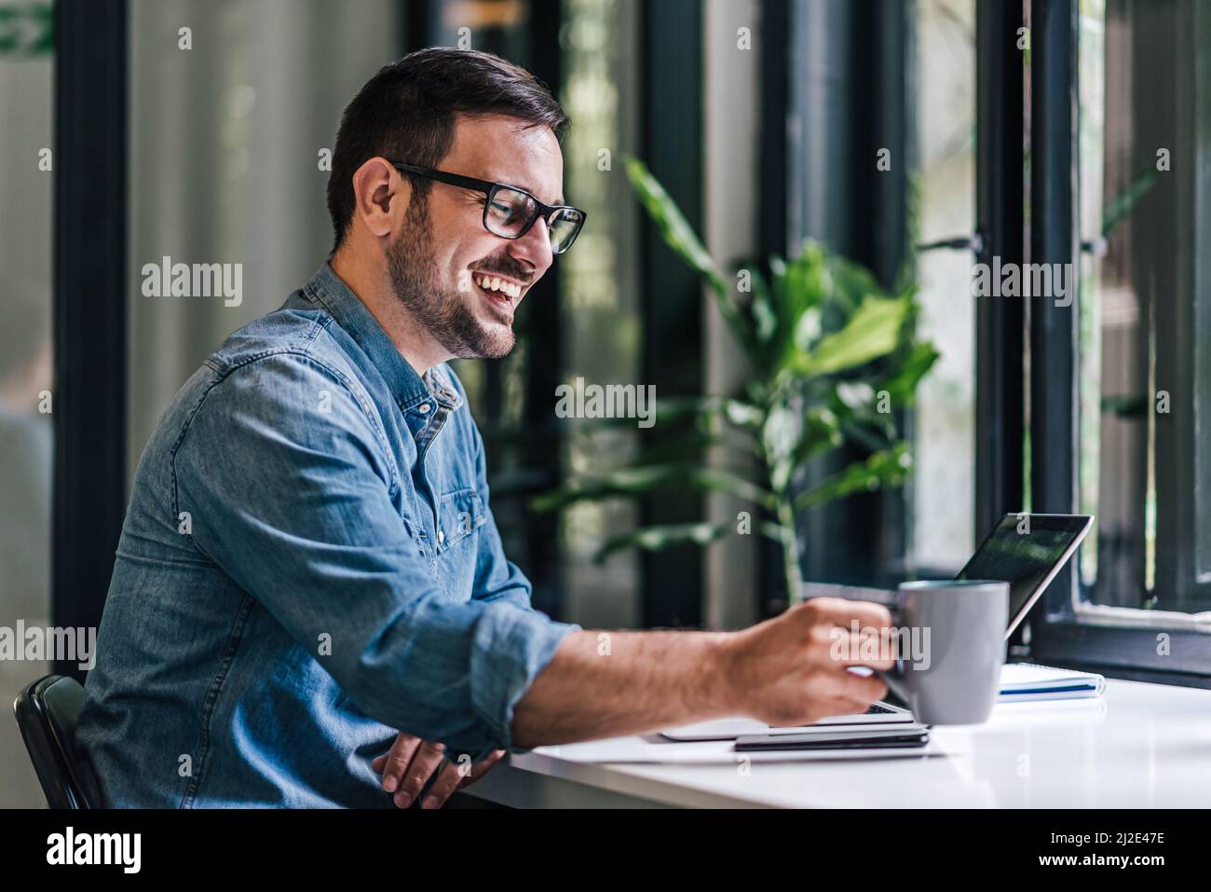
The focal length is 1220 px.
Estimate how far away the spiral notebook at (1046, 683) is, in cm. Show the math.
Endpoints: (1000, 683), (1105, 683)
Actual size ≈ 12.2 cm
Size in pixels = 1105 − 1000 = 105 px
Depth = focal length × actual size / size in pixels = 1220 × 12.2 / 105 = 141.8 cm
